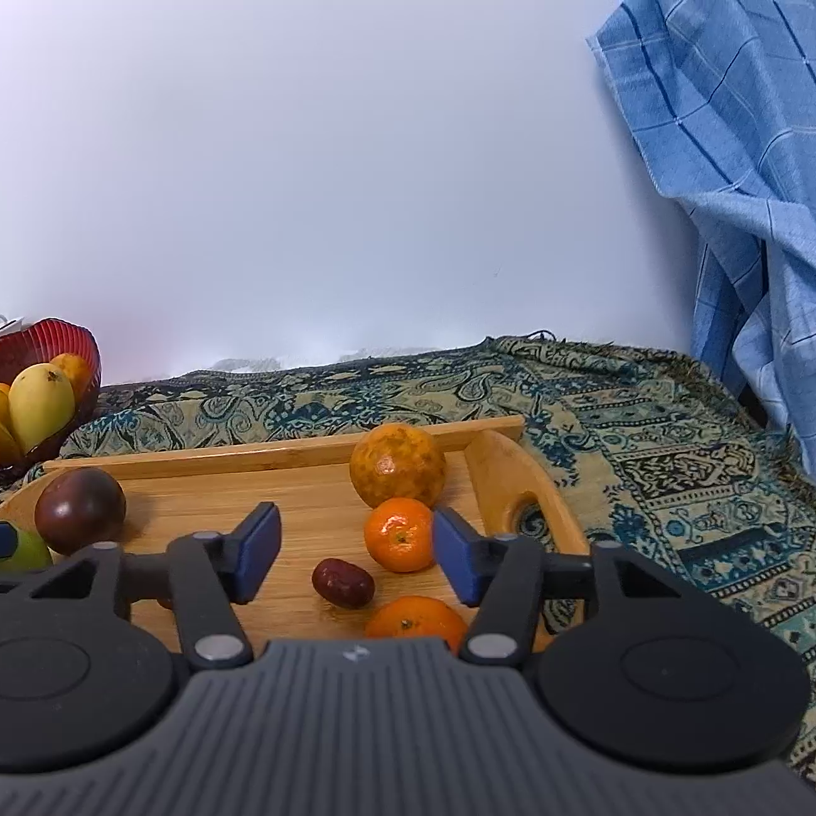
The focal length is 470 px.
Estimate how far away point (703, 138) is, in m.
0.368
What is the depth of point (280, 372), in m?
0.535
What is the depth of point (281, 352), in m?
0.603
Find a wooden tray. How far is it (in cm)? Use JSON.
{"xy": [180, 491], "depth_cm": 30.4}
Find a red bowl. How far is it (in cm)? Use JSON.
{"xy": [9, 355], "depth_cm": 47.9}
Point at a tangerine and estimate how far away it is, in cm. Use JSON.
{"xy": [400, 525], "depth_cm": 21.0}
